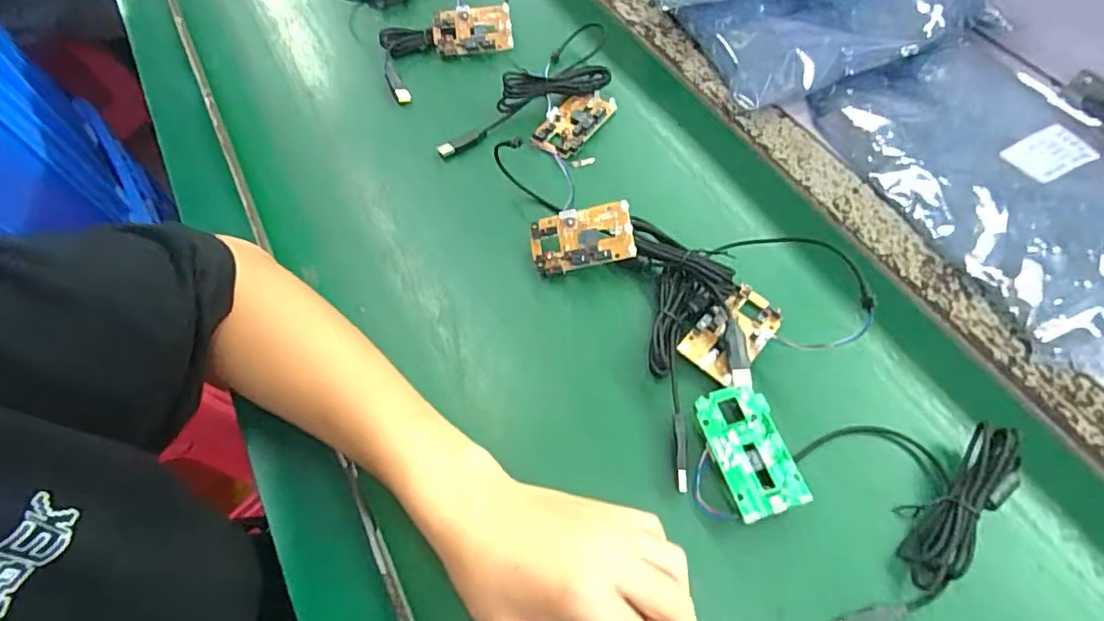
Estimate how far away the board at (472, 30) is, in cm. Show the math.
Opposite edges: (431, 34), (511, 25)
Physical size ≈ 8.2 cm
Size in pixels = √((511 − 431)² + (34 − 25)²) = 81 px
Focal length ≈ 560 px
Distance = focal length × physical size / size in pixels = 560 × 8.2 / 81 = 56.7 cm
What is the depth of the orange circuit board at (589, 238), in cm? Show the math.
Opposite edges: (530, 248), (633, 227)
Physical size ≈ 8.0 cm
Size in pixels = √((633 − 530)² + (248 − 227)²) = 105 px
Distance = focal length × physical size / size in pixels = 560 × 8.0 / 105 = 42.7 cm
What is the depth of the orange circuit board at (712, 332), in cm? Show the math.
Opposite edges: (765, 297), (699, 369)
Physical size ≈ 6.8 cm
Size in pixels = √((765 − 699)² + (369 − 297)²) = 98 px
Distance = focal length × physical size / size in pixels = 560 × 6.8 / 98 = 38.9 cm
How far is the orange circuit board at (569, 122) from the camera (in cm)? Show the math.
Opposite edges: (598, 95), (545, 151)
Physical size ≈ 7.0 cm
Size in pixels = √((598 − 545)² + (151 − 95)²) = 77 px
Distance = focal length × physical size / size in pixels = 560 × 7.0 / 77 = 50.9 cm
